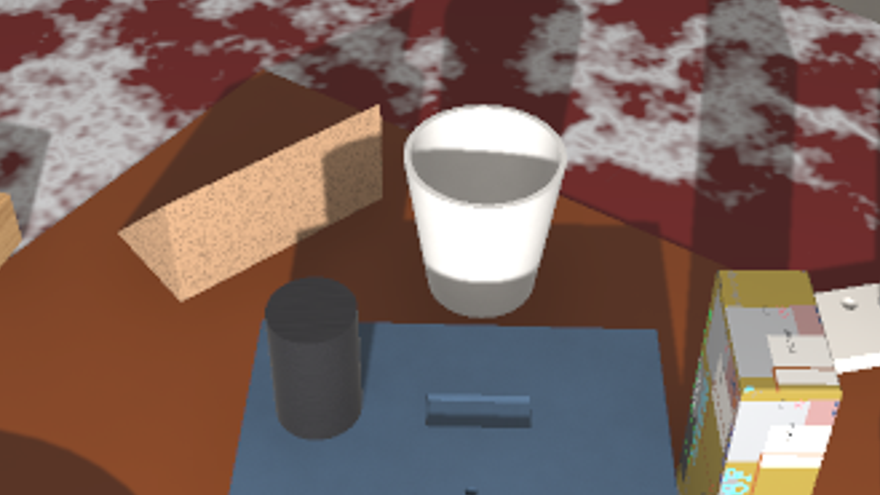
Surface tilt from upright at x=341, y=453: 90°
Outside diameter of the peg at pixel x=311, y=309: 3.5 cm
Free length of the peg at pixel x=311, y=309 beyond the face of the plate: 5.6 cm
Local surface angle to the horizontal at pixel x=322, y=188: 90°
